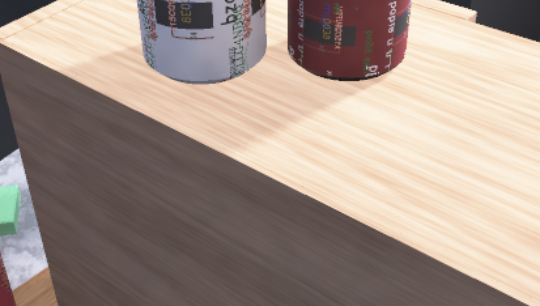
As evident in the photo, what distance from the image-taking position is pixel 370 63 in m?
0.41

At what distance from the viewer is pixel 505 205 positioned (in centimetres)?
34.1

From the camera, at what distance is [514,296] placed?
0.30m

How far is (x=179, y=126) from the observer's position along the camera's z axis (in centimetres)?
38.8

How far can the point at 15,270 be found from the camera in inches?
27.82

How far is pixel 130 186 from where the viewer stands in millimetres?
443
